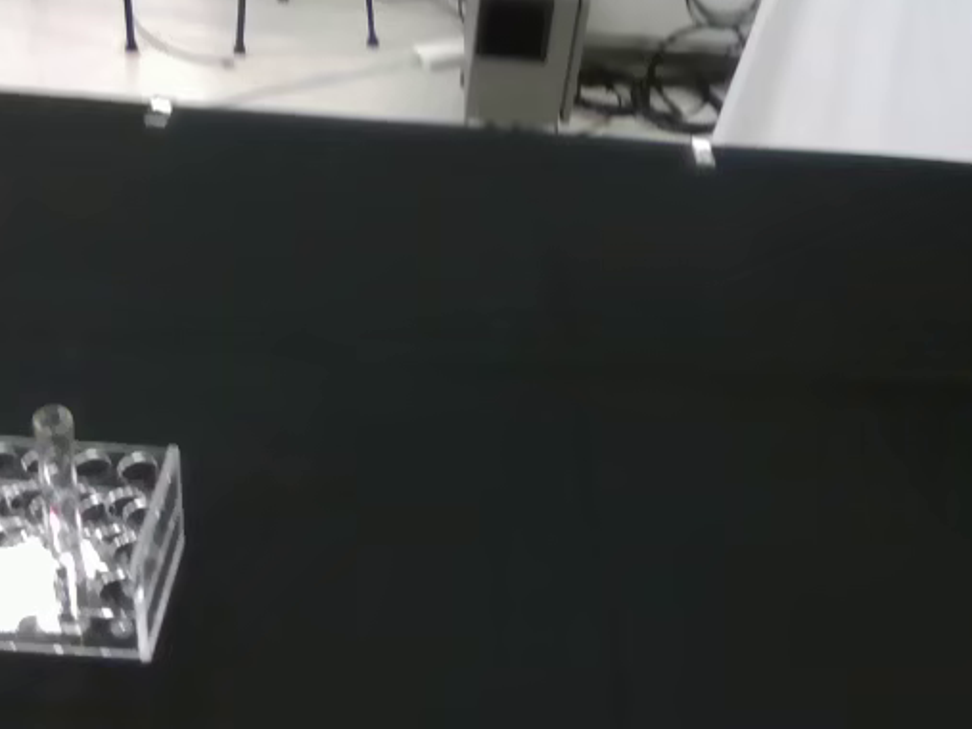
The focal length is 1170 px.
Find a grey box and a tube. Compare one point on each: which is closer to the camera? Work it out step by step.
Grey box: pixel (522, 22), depth ~ 213.8 cm
Tube: pixel (54, 472), depth ~ 54.3 cm
Compare the depths: 54.3 < 213.8
Answer: tube
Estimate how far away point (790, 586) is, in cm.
69.3
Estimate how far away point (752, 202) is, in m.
1.049
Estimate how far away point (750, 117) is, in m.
1.866
